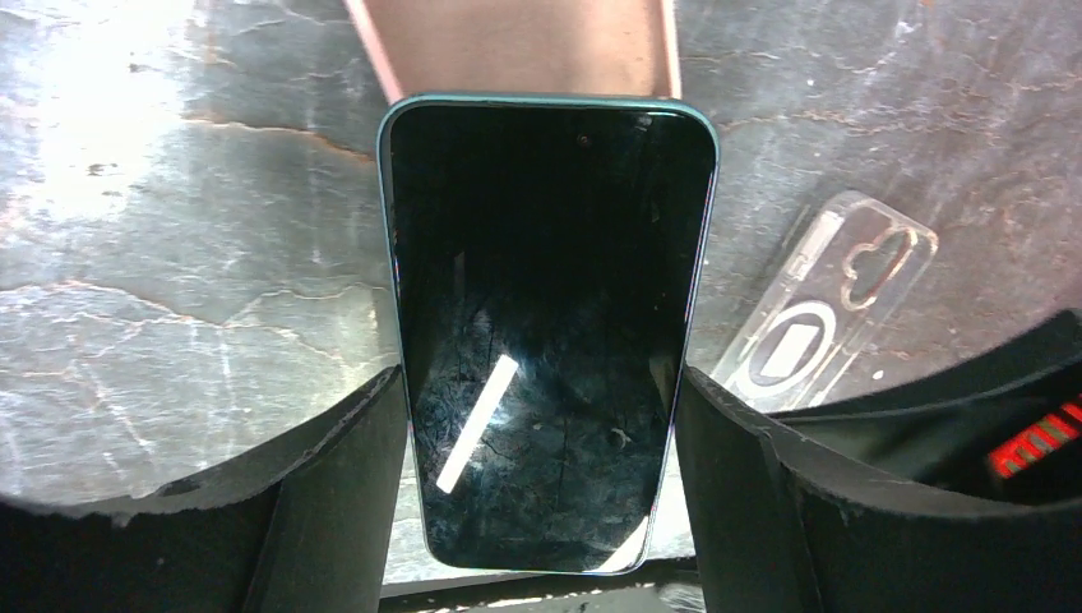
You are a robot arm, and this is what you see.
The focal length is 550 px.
Prompt: Would a 0.04 m slot accommodate the phone located at (546, 190) widthwise?
Response: nope

Prompt: Could you estimate how far the phone located at (546, 190) is from the camera? Report lengths in m. Number only.
Response: 0.120

